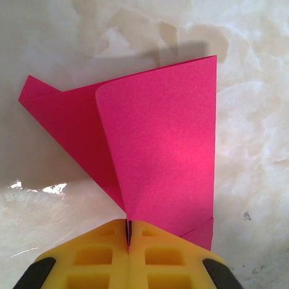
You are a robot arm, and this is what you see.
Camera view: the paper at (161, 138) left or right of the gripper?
Right
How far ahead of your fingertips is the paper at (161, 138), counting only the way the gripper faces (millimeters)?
25 millimeters
